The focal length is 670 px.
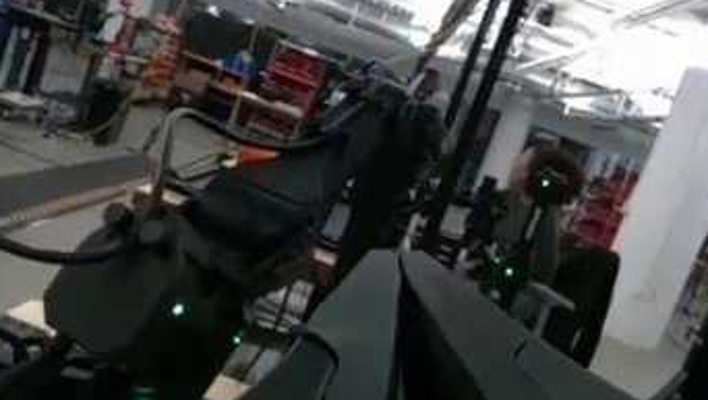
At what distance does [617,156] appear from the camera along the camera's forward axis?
194.63 inches

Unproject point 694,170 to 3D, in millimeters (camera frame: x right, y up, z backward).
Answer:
(2198, 189, -4335)

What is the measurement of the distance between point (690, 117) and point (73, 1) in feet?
14.92

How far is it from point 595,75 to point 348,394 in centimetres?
515.6

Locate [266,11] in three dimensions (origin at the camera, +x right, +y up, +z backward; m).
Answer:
(-0.686, 1.464, -5.136)

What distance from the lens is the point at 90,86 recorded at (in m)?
5.28

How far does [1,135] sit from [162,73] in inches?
49.79

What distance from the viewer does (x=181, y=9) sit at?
16.930 feet

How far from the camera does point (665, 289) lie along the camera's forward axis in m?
4.50

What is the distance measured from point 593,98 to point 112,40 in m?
3.73

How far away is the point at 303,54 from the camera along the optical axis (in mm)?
5069

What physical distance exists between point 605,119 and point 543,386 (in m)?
5.19

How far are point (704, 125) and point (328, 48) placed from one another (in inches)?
105.31

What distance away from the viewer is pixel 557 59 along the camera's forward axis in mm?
4825

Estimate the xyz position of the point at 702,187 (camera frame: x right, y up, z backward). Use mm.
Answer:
(2269, 83, -4373)

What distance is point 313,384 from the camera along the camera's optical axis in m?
0.06

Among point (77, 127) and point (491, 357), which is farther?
point (77, 127)

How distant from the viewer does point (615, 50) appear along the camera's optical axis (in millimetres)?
4760

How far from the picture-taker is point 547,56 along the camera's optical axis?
15.922ft
